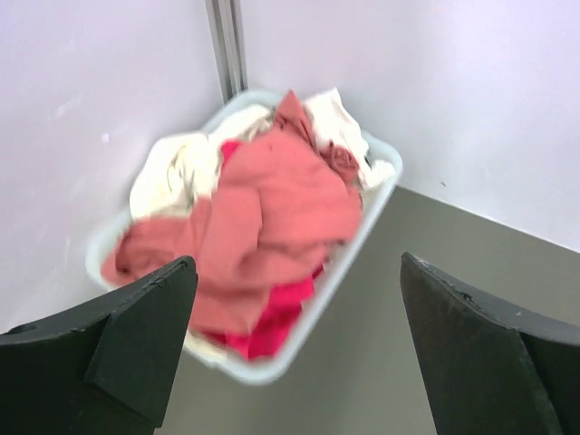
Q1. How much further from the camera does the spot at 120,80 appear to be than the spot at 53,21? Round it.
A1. 8cm

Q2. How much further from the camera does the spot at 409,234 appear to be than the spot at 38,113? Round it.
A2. 25cm

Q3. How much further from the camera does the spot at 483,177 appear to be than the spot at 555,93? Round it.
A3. 13cm

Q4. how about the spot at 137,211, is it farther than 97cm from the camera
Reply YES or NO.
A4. NO

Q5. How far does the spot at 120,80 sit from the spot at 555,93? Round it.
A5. 45cm

